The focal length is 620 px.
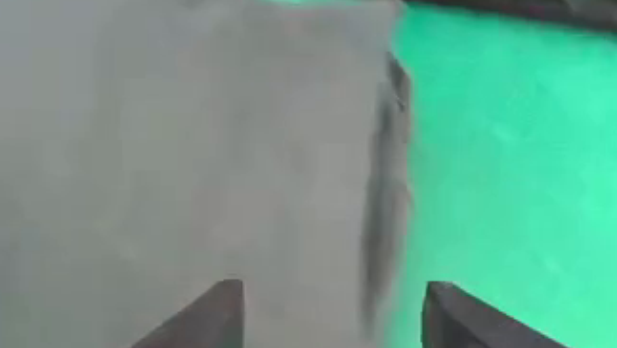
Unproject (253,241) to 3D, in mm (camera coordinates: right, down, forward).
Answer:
(-22, 27, 243)

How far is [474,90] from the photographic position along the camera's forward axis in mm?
427

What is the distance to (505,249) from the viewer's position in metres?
0.33

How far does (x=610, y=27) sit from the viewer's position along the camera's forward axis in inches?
19.56

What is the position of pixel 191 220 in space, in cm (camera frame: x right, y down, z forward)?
(-4.7, 1.9, 24.5)

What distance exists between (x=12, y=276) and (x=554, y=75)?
380 millimetres

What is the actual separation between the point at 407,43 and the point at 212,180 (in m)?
0.25

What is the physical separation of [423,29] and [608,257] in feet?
0.72

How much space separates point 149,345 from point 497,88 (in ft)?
1.29

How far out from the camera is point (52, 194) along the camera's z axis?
23.8 cm

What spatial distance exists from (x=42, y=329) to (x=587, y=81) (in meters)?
0.40

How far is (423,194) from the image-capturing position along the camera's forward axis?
13.84 inches

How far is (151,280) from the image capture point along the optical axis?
22.5 centimetres

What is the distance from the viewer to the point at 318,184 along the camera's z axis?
26.7cm

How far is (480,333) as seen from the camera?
83mm

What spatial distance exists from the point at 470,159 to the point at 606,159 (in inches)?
3.39

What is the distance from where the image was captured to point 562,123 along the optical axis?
0.41m

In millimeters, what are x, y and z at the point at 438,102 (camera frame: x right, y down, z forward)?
(84, -46, 414)
